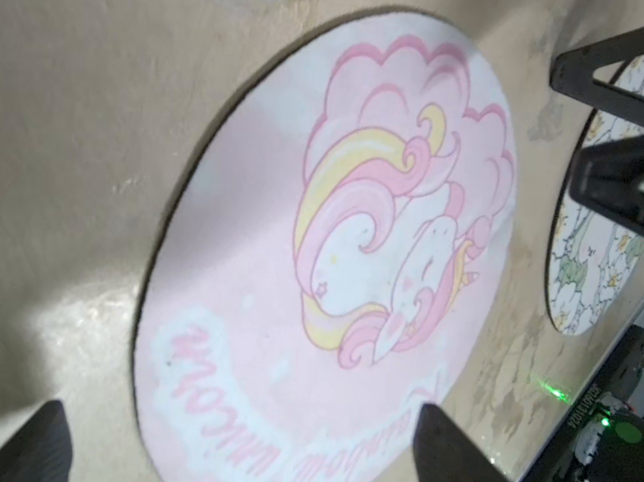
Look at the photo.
[request] Am I, at my fingertips, closer than 30 mm to the pink coaster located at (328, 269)?
(1) Yes
(2) No
[reply] 2
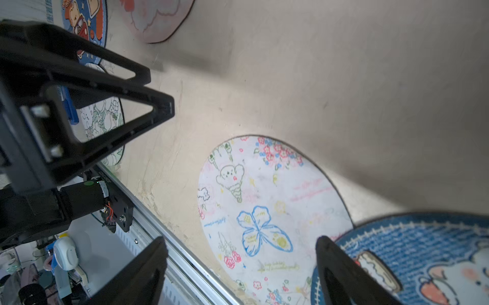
[request] Am I, at my fingertips, closer than 55 mm to the blue butterfly?
(1) Yes
(2) No
[reply] 2
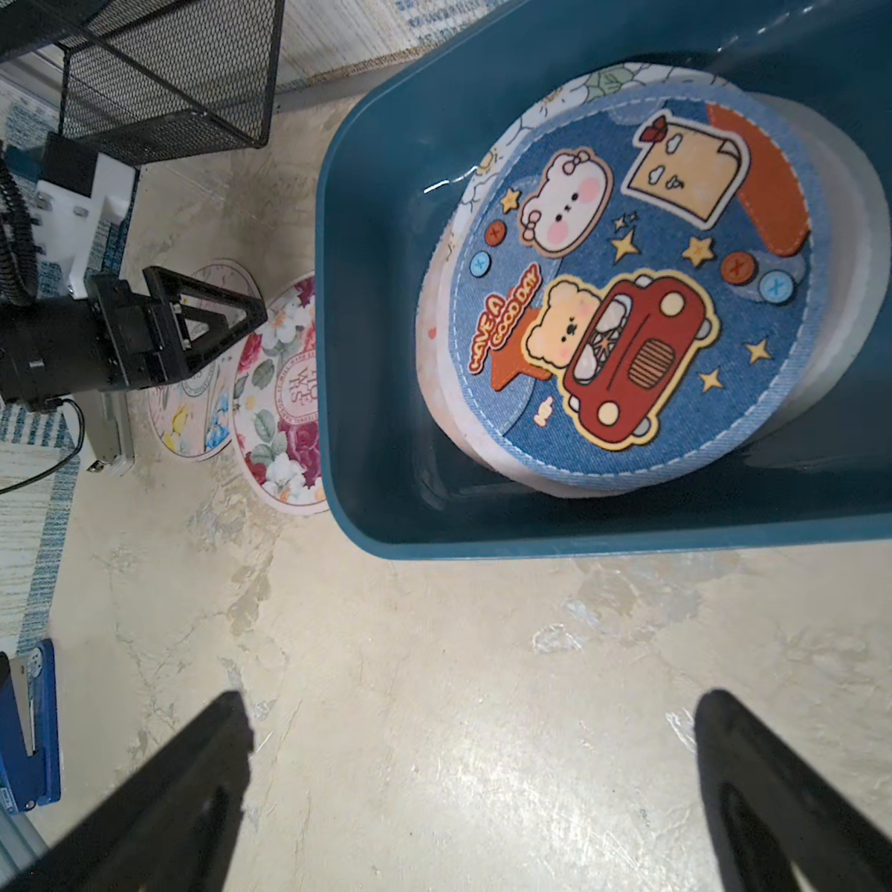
[request] Am I, at my fingertips, closer than 100 mm to the red car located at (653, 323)?
(1) No
(2) Yes
[reply] 1
